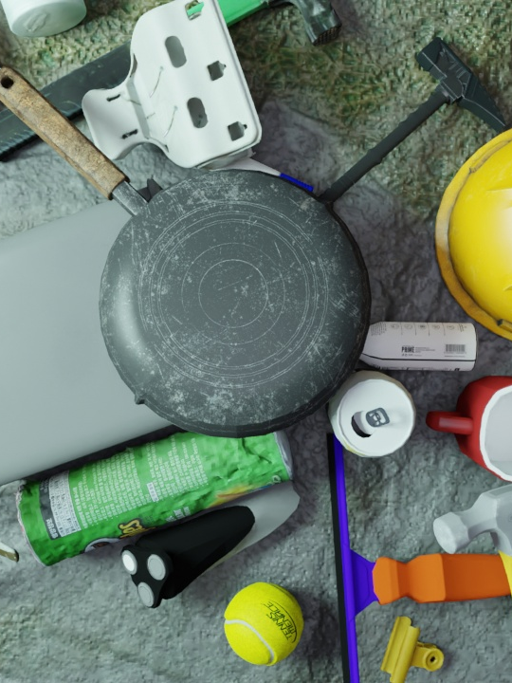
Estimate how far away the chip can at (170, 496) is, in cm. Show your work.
Opposite edges: (21, 529), (287, 437)
Physical size across the view: about 23.4 cm
Apparent size = sqrt((287 - 21)^2 + (529 - 437)^2) = 281 px
Focal length: about 870 px
Depth = focal length * physical size / apparent size = 870 * 23.4 / 281 = 72.4 cm
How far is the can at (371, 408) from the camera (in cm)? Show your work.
Opposite edges: (327, 413), (415, 413)
Physical size across the view: about 7.0 cm
Apparent size = 415 - 327 = 88 px
Depth = focal length * physical size / apparent size = 870 * 7.0 / 88 = 69.2 cm
